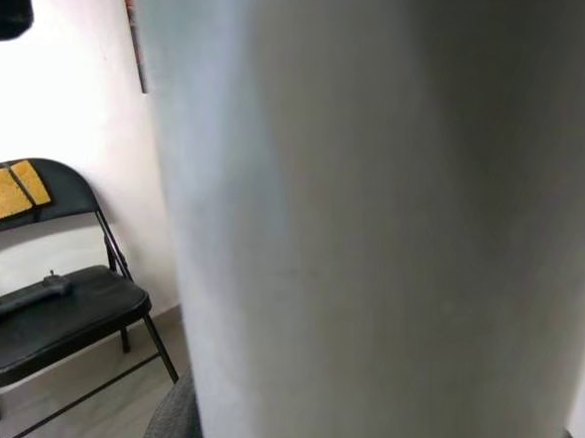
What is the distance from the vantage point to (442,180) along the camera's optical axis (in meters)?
0.043

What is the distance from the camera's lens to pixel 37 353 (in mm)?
857

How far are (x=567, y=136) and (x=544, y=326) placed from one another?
0.082 feet

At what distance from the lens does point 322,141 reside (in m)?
0.043

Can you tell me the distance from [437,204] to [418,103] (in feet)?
0.037

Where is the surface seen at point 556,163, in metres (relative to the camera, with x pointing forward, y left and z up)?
(0.044, -0.029, 0.006)

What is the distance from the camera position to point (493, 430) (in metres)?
0.056

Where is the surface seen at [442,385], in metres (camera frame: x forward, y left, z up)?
(0.052, -0.020, -0.022)

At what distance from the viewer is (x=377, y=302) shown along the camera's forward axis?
0.047m

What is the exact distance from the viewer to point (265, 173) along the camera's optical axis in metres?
0.046

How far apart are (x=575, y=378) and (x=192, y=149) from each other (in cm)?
6.6

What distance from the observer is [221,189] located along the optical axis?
5.0 cm

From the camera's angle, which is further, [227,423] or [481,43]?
[227,423]

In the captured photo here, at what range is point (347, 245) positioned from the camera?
4.6cm

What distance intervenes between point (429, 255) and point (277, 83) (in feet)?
0.084

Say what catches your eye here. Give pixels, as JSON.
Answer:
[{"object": "black folding metal chair", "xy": [55, 309]}]

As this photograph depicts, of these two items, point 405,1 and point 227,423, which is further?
point 227,423
